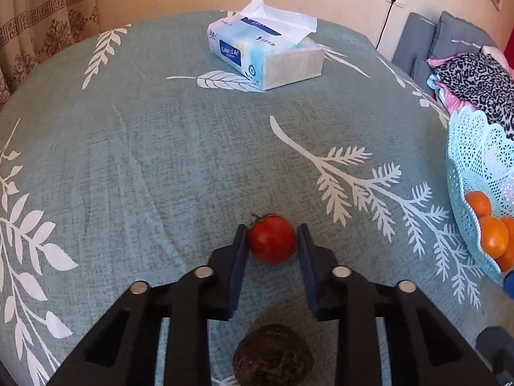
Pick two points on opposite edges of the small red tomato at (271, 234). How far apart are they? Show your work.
True span: about 2.8 cm
Opposite edges: (268, 214), (276, 264)
Span in pixels = sqrt((276 - 268)^2 + (264 - 214)^2) = 51 px
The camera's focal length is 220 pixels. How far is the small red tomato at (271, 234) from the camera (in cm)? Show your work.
Depth = focal length * true span / span in pixels = 220 * 2.8 / 51 = 12.1 cm
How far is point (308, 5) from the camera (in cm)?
82.1
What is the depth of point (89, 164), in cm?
13.3
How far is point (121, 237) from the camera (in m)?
0.111
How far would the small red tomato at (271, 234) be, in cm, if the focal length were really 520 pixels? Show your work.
Depth = focal length * true span / span in pixels = 520 * 2.8 / 51 = 28.5 cm
